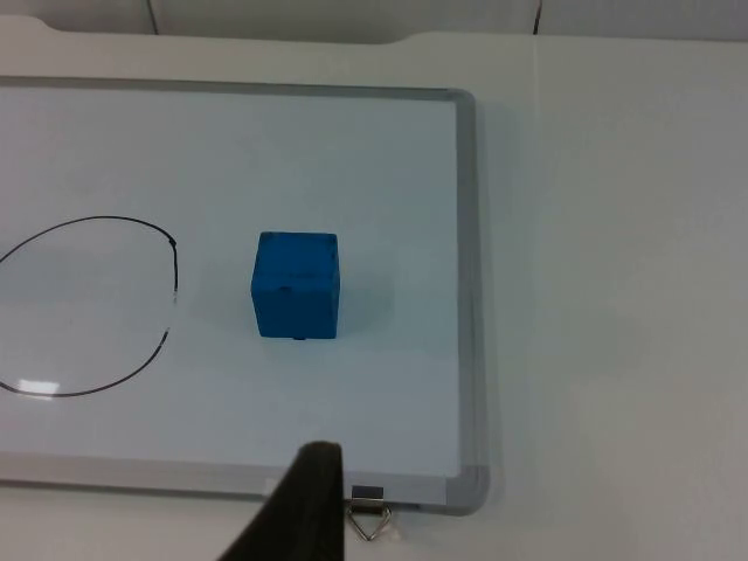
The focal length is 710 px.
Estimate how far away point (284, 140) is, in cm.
59.8
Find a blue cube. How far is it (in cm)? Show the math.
Location: (297, 269)
Opposite edges: (294, 338), (297, 233)
Apparent size = √((297 - 294)² + (338 - 233)²) = 105 px
Actual size ≈ 6.7 cm
Depth = focal length × actual size / apparent size = 710 × 6.7 / 105 = 45.3 cm
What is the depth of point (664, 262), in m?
0.508
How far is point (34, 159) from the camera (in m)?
0.589
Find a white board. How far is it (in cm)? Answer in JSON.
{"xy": [216, 168], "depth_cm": 57.7}
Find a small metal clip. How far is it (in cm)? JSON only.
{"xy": [367, 499], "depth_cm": 38.9}
